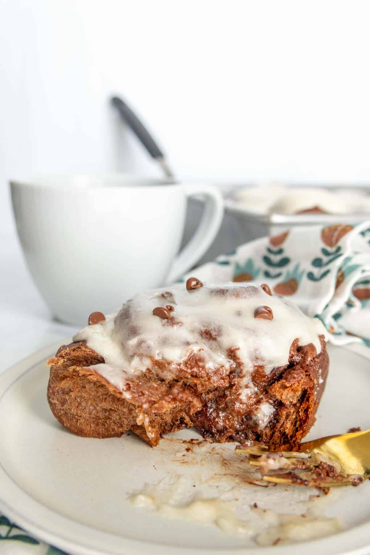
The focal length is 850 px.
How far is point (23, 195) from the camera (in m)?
0.417
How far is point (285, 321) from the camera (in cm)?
32.9
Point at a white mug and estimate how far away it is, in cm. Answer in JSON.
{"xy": [107, 237], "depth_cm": 42.2}
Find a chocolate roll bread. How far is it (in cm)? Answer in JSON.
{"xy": [194, 367], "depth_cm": 31.3}
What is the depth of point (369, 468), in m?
0.299
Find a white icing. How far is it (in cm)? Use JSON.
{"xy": [193, 320], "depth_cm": 31.9}
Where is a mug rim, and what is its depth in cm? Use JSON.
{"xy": [92, 182], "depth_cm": 47.8}
